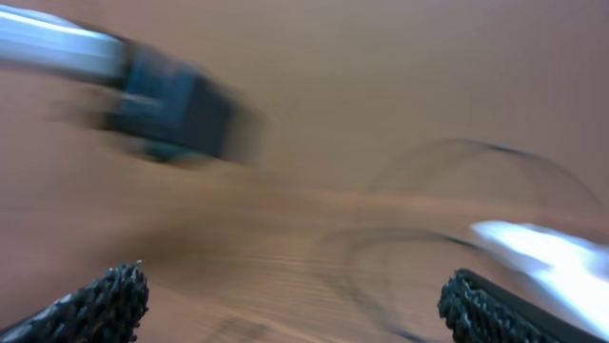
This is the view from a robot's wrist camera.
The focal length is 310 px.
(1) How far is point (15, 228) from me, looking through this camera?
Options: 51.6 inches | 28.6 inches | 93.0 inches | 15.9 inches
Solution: 28.6 inches
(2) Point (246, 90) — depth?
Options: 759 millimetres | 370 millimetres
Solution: 759 millimetres
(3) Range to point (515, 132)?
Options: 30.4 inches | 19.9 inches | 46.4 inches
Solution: 19.9 inches
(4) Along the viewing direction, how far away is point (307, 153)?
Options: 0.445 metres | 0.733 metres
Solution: 0.733 metres
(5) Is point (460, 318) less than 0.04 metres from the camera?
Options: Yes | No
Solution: No
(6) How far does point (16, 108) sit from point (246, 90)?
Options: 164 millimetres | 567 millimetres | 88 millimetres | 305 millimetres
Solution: 567 millimetres
